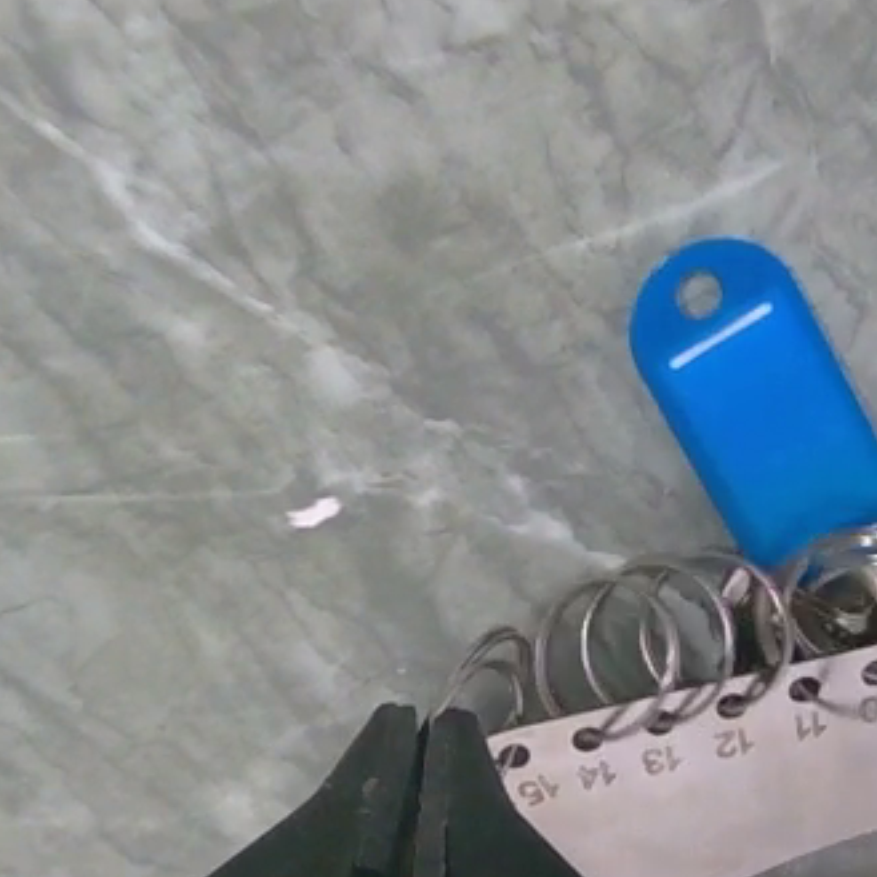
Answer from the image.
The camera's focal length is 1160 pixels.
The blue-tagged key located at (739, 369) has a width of 2.1 centimeters.
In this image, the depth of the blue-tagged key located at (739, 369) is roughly 14.6 centimeters.
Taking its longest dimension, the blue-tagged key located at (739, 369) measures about 4.2 centimeters.
